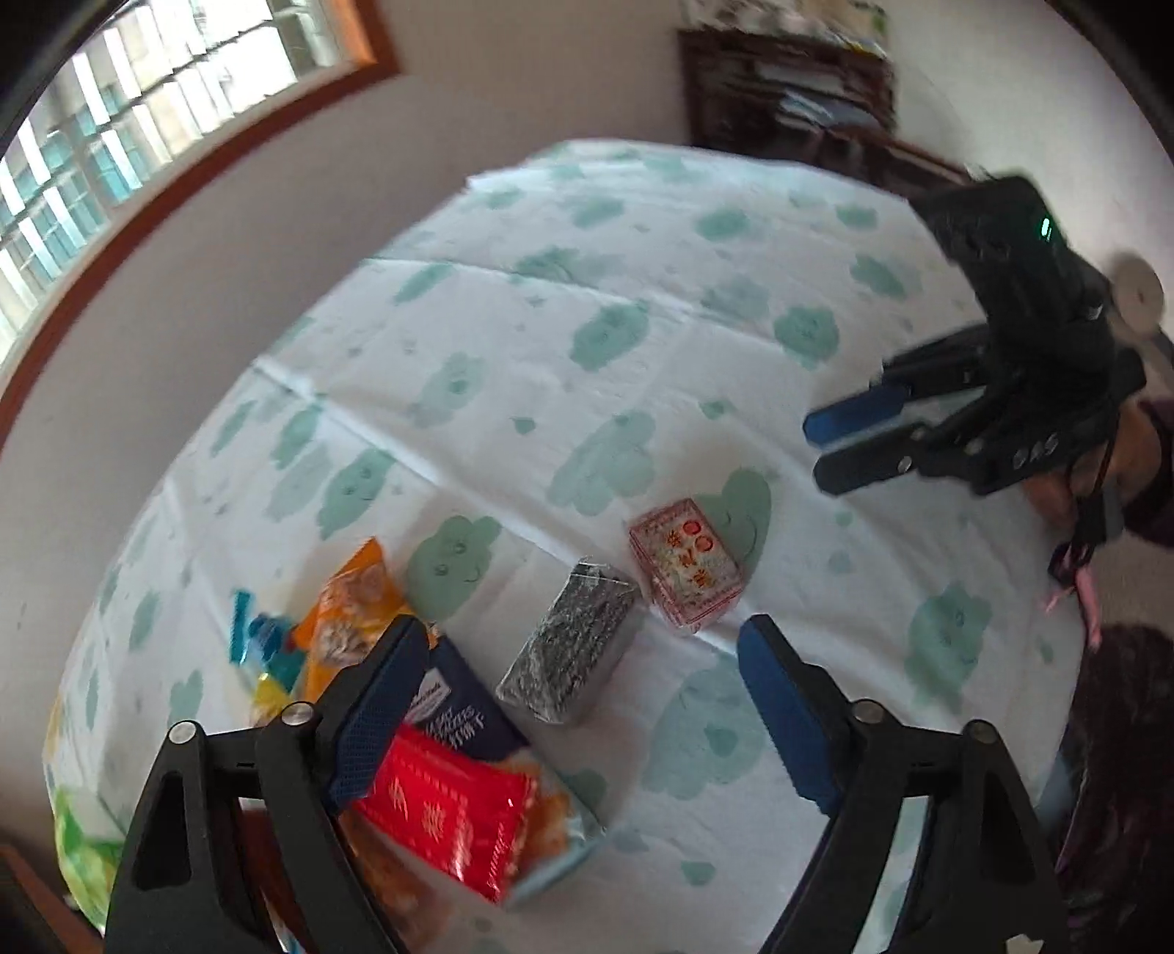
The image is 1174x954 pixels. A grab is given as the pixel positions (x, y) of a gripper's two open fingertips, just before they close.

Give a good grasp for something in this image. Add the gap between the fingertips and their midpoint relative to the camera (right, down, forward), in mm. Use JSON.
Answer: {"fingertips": [[645, 500], [721, 660]], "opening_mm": 80, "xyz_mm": [41, 33, 187]}

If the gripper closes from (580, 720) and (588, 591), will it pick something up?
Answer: No

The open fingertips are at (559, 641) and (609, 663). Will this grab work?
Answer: No

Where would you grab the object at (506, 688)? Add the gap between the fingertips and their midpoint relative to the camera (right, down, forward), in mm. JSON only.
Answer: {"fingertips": [[530, 625], [642, 681]], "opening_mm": 53, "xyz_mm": [0, 62, 175]}

